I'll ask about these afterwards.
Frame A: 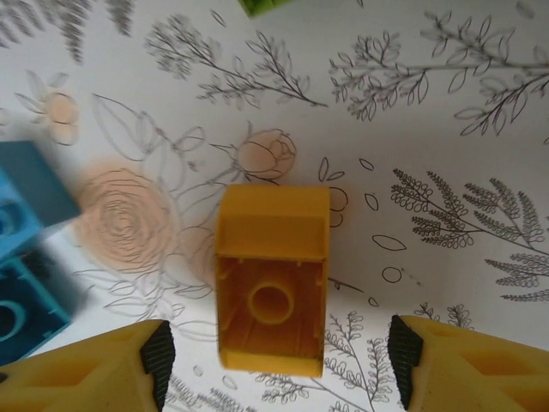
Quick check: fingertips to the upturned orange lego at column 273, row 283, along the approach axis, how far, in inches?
In the pointing direction, the distance still to close between the jaws and the upturned orange lego at column 273, row 283 is 0.3 inches.
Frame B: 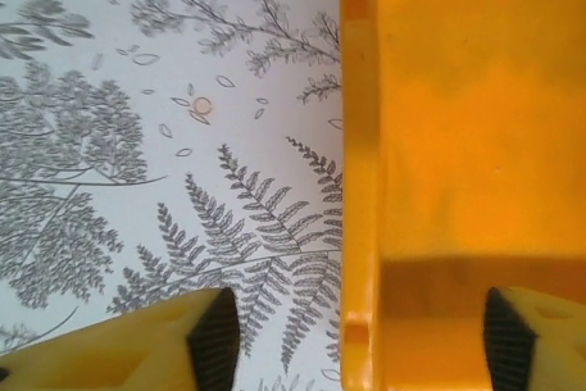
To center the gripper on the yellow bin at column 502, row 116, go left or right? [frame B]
Measured against the claw, the yellow bin at column 502, row 116 lies right.
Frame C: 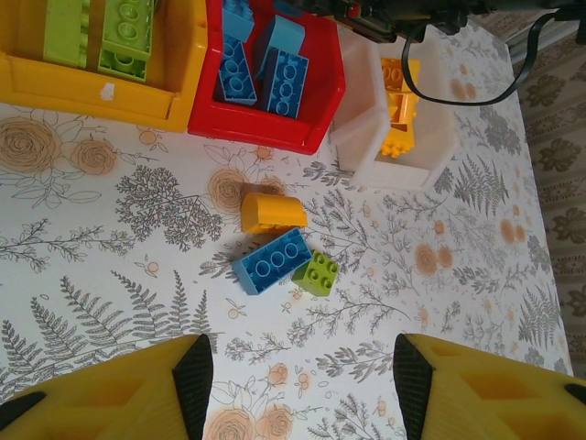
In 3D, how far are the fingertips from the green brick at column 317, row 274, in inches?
The Euclidean distance from the gripper fingertips to the green brick at column 317, row 274 is 8.8 inches.
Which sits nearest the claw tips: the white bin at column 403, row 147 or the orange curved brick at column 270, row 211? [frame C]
Relative to the fingertips, the closer of the white bin at column 403, row 147 and the orange curved brick at column 270, row 211 is the orange curved brick.
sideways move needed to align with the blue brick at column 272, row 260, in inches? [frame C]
Measured sideways from the fingers, the position of the blue brick at column 272, row 260 is 0.9 inches left.
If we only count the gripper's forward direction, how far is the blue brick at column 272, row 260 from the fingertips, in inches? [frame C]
The forward distance from the fingertips along the gripper's axis to the blue brick at column 272, row 260 is 7.4 inches.
